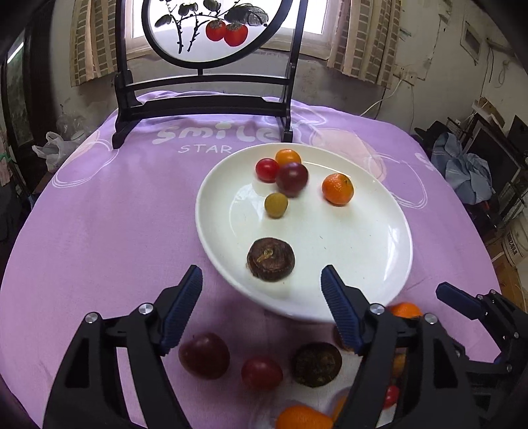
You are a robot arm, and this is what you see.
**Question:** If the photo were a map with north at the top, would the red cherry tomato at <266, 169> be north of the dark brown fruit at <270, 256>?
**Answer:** yes

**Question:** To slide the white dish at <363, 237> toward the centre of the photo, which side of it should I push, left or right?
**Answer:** right

